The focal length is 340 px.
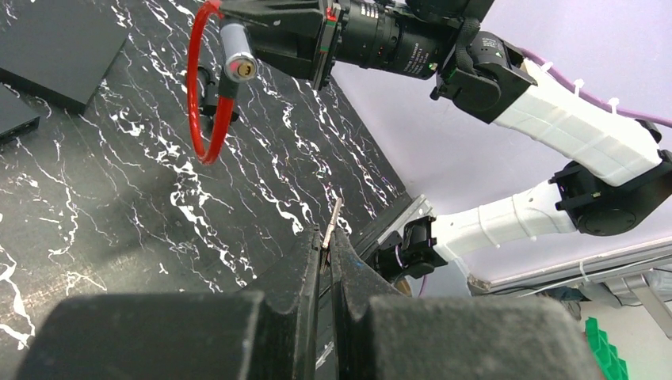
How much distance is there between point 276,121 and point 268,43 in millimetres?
374

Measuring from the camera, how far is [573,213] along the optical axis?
0.447 m

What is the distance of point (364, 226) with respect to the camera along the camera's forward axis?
700mm

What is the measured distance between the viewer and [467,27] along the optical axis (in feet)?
1.000

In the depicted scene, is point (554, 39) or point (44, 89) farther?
point (554, 39)

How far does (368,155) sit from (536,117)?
1.605 feet

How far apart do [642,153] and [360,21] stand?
33.0cm

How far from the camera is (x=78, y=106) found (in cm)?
41.5

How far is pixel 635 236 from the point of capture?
2.225ft

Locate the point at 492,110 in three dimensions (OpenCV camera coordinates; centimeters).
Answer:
(16.3, -8.3, 34.2)

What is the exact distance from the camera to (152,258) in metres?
0.414

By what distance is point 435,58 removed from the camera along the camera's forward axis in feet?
1.078

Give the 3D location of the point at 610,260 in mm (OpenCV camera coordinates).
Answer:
(570, 137, 686)

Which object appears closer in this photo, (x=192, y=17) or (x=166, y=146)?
(x=166, y=146)

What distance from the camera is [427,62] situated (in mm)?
331

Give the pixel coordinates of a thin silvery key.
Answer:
[333, 221]

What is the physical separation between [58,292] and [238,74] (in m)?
0.297

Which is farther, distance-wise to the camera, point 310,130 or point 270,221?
point 310,130
